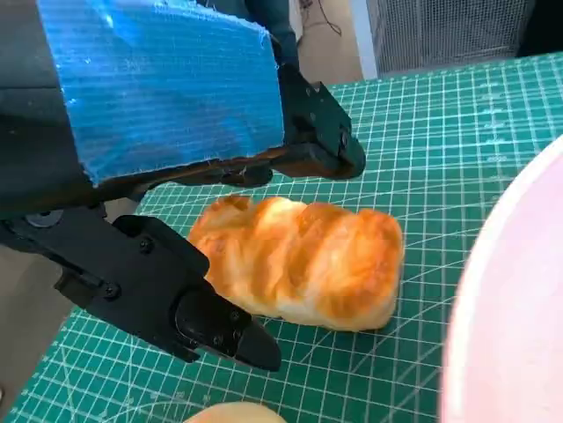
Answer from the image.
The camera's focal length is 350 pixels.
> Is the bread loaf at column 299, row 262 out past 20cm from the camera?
no
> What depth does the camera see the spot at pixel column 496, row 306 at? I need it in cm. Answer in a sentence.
The camera is separated from the spot at pixel column 496, row 306 by 7.4cm.
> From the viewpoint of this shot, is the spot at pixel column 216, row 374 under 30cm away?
yes
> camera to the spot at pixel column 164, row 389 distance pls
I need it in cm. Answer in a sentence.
Measured from the camera, the spot at pixel column 164, row 389 is 17.9cm away.
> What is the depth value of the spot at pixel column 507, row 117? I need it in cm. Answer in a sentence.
The spot at pixel column 507, row 117 has a depth from the camera of 21.6cm.
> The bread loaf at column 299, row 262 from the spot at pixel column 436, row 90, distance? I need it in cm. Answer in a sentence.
The bread loaf at column 299, row 262 and the spot at pixel column 436, row 90 are 18.8cm apart.
